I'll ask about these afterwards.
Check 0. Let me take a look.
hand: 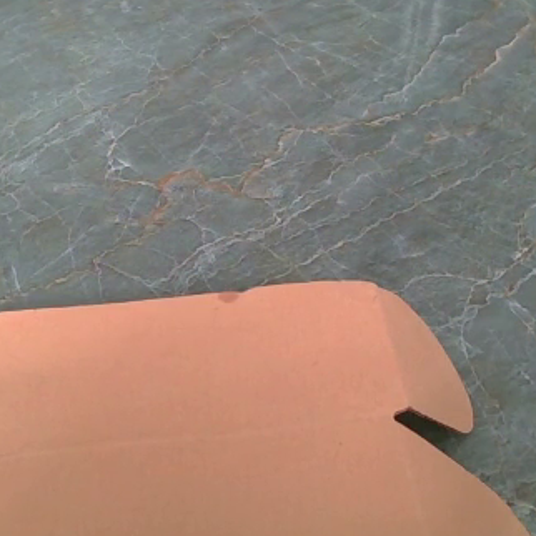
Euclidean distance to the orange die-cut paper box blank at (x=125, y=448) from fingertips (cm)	6.3
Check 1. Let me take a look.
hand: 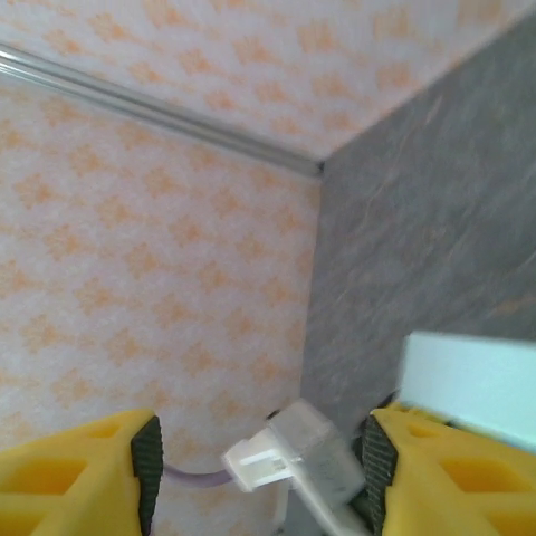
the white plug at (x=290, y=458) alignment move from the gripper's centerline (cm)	right 1.3, down 9.9
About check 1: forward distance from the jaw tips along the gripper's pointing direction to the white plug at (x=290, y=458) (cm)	7.5
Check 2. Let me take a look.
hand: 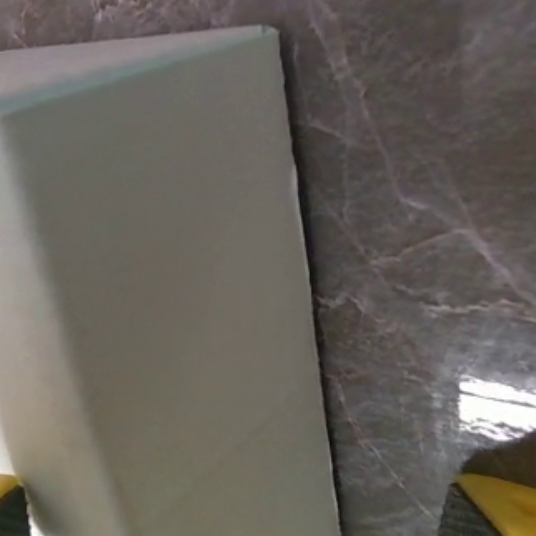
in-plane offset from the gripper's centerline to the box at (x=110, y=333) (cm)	left 1.3, up 3.5
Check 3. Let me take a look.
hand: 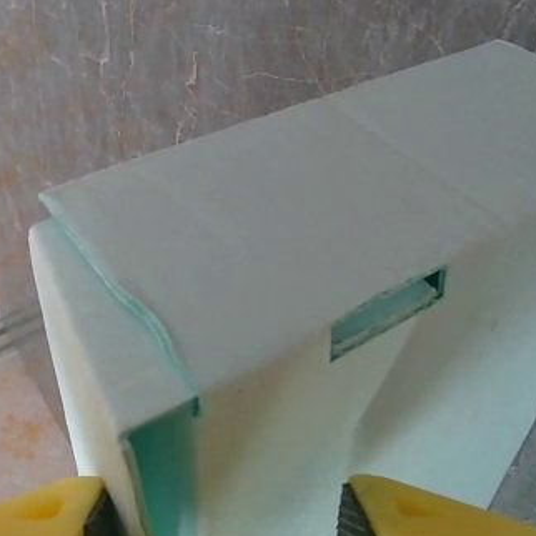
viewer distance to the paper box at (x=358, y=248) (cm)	8.4
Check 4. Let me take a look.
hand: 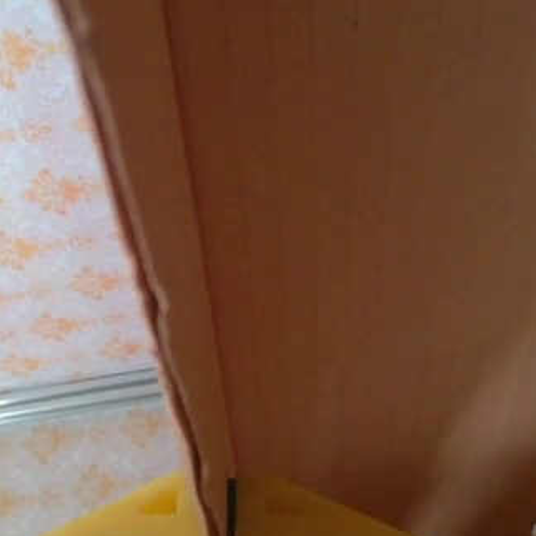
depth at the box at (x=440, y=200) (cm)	8.0
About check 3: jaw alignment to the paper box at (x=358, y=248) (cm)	right 1.6, up 3.7
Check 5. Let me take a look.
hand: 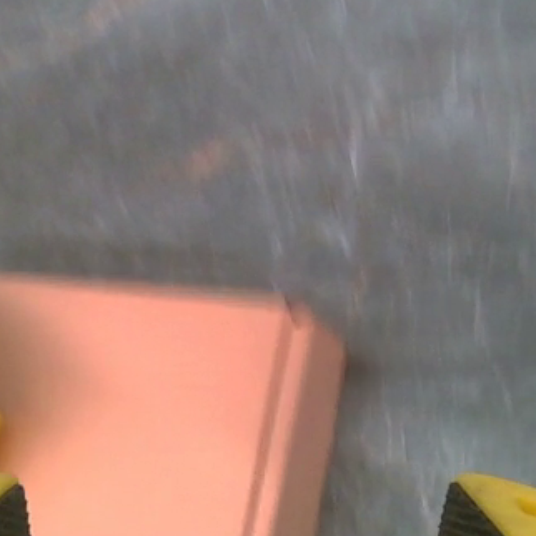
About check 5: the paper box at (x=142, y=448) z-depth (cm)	18.7
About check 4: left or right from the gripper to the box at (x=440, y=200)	right
